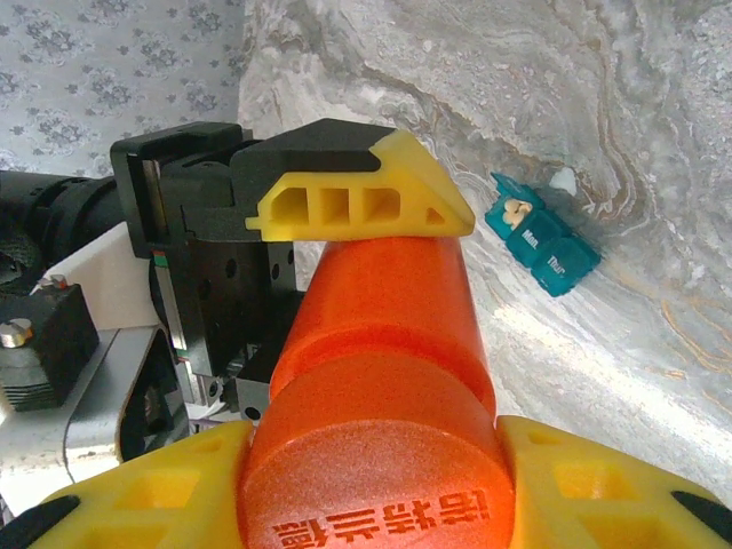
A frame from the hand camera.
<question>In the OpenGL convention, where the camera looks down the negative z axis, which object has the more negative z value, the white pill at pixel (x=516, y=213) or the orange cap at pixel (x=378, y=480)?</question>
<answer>the white pill</answer>
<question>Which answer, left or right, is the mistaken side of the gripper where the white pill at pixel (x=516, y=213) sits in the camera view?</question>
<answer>left</answer>
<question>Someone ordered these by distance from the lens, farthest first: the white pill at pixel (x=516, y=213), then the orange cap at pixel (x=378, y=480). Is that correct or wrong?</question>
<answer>correct</answer>
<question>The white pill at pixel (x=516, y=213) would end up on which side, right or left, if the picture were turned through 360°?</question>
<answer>right</answer>
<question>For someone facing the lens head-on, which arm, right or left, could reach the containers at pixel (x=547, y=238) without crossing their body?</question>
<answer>left</answer>
